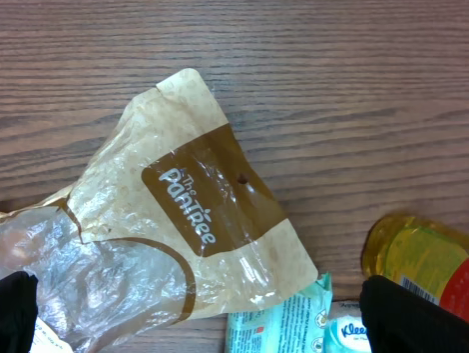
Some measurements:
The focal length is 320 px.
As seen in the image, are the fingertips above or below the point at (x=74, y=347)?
above

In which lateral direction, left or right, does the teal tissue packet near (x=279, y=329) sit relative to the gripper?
right

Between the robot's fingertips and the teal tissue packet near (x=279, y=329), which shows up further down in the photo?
the teal tissue packet near (x=279, y=329)

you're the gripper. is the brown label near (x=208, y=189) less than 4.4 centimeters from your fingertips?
nope

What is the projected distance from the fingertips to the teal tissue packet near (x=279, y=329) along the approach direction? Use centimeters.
8.3

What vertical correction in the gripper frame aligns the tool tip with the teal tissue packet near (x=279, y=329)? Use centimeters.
11.7 down

